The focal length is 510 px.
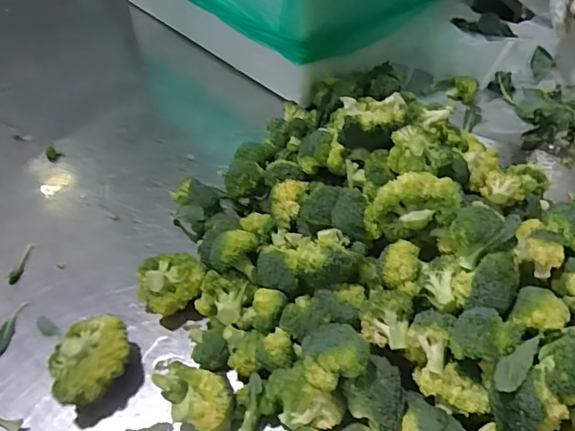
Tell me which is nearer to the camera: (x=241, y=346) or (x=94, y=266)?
(x=241, y=346)

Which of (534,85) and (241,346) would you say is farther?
(534,85)

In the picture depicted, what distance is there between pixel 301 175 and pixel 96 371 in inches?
13.24

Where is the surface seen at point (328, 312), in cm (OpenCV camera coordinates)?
(4.0, 9.4, 48.9)

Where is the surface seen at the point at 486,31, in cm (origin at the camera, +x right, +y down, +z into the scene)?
(34.5, -31.9, 88.0)

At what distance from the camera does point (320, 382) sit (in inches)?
16.90

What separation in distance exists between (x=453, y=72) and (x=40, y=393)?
0.74m

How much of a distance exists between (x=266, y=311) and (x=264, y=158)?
25.4cm

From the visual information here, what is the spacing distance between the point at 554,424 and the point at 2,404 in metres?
0.50

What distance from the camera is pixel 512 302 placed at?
0.44 meters

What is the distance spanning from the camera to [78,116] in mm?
824

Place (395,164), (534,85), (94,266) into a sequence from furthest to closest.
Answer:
(534,85), (94,266), (395,164)

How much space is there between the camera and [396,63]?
0.88 m

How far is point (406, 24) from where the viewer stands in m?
0.85

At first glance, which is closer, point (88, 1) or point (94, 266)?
point (94, 266)

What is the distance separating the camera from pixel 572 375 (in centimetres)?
35.4

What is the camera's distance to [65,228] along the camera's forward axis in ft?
2.12

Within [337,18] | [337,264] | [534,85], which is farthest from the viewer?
[534,85]

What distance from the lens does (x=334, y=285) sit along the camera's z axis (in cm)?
50.0

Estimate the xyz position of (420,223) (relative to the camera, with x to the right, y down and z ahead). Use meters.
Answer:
(0.125, 0.008, 0.478)

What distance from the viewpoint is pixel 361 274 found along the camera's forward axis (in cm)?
51.4

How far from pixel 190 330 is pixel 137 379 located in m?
0.07

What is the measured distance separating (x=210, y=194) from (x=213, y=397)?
10.57 inches
